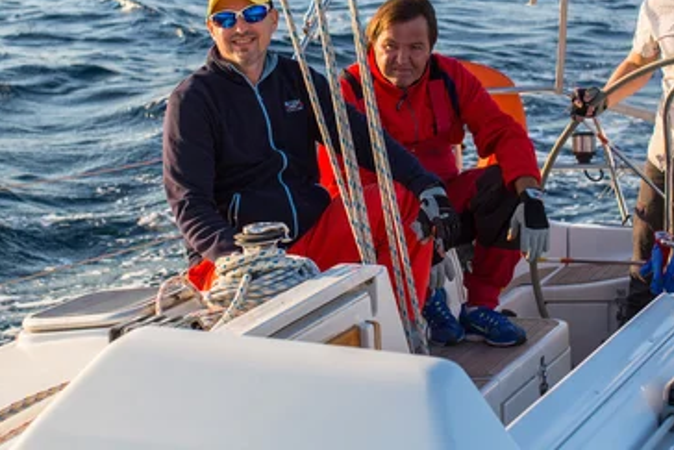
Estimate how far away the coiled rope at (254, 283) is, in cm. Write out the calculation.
Edges: (205, 316), (315, 264)
Physical span ~ 22.4 cm
Apparent span = sqrt((315 - 205)**2 + (316 - 264)**2) = 122 px
Focal length ~ 1390 px
Distance from the camera = focal length * physical span / apparent span = 1390 * 22.4 / 122 = 255.2 cm
